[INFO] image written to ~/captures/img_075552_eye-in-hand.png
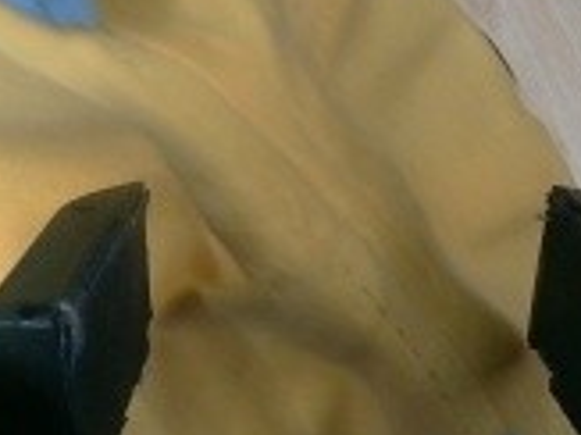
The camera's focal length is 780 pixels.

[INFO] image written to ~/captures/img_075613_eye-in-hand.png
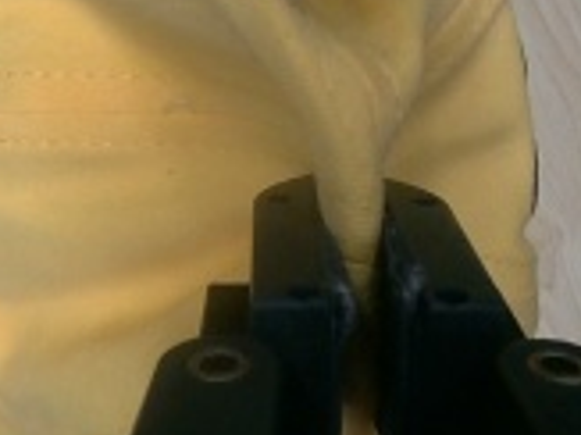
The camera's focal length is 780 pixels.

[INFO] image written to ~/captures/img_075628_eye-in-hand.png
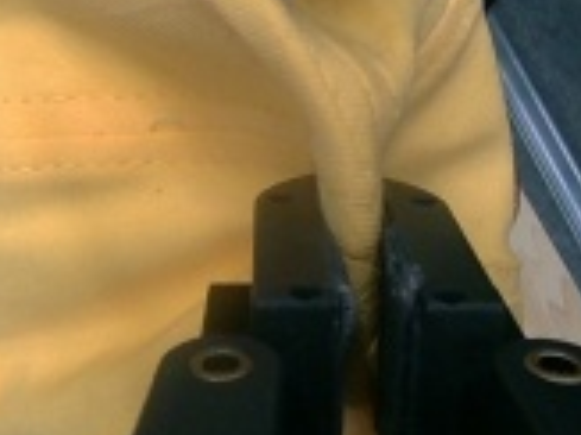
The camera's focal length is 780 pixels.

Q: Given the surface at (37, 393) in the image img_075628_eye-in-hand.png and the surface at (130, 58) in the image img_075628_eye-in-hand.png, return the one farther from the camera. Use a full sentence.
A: When the surface at (37, 393) in the image img_075628_eye-in-hand.png and the surface at (130, 58) in the image img_075628_eye-in-hand.png are compared by camera distance, the farther is the surface at (37, 393) in the image img_075628_eye-in-hand.png.
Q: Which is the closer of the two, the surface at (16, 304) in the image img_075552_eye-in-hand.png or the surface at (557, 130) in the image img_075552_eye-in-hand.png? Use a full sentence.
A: Looking at the surface at (16, 304) in the image img_075552_eye-in-hand.png and the surface at (557, 130) in the image img_075552_eye-in-hand.png, the camera sits closer to the surface at (16, 304) in the image img_075552_eye-in-hand.png.
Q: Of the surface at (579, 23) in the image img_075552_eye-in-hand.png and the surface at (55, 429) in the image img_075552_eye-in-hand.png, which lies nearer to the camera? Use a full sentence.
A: The surface at (579, 23) in the image img_075552_eye-in-hand.png and the surface at (55, 429) in the image img_075552_eye-in-hand.png differ in depth, and the closer of them is the surface at (55, 429) in the image img_075552_eye-in-hand.png.
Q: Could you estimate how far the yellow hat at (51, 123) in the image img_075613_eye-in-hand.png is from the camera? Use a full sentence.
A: The range from the camera to the yellow hat at (51, 123) in the image img_075613_eye-in-hand.png is 13.4 cm.
